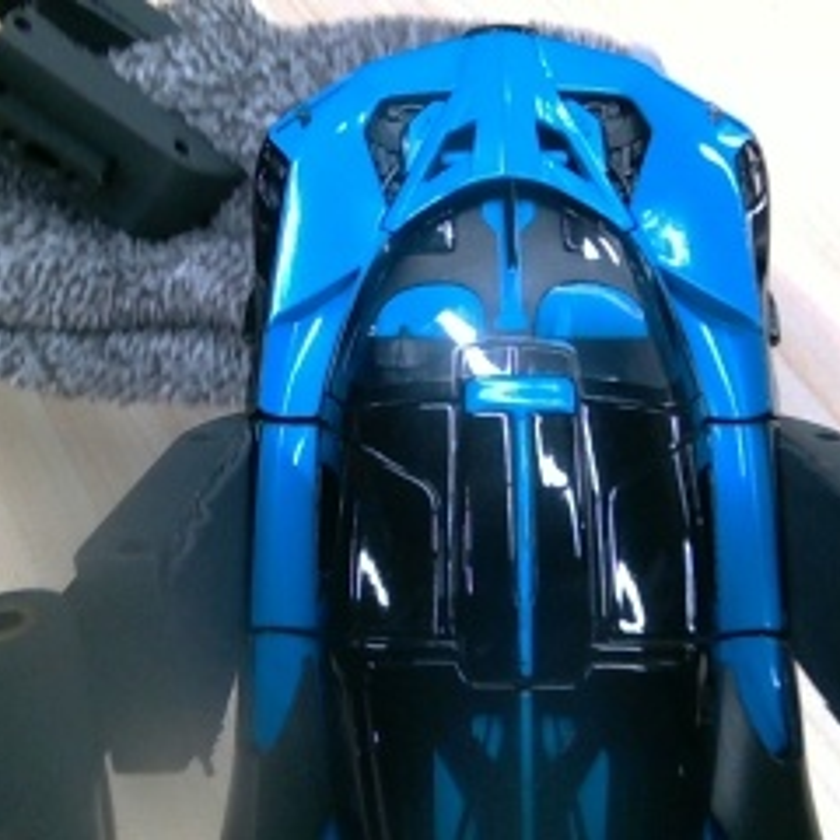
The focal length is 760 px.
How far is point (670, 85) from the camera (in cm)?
9.4
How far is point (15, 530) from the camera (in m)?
0.192
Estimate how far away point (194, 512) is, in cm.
6.9
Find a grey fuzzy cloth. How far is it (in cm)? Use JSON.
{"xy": [75, 309], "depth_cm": 12.8}
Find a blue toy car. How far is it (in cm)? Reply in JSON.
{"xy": [516, 680], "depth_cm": 7.2}
